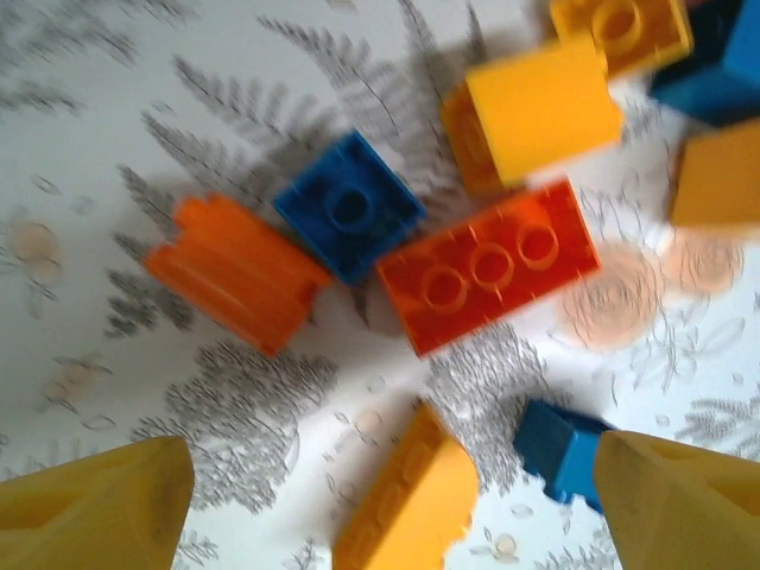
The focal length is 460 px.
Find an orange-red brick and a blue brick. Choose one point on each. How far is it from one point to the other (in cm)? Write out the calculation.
Orange-red brick: at (487, 267), depth ≈ 14.1 cm
Blue brick: at (350, 208), depth ≈ 13.5 cm
Offset in the image plane ≈ 4.5 cm
Depth offset = 14.1 − 13.5 = 0.6 cm
Total distance = √(offset in the image plane² + depth offset²) = √(4.5² + 0.6²) = 4.5 cm
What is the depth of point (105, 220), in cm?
14.4
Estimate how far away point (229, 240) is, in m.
0.12
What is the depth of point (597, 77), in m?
0.13
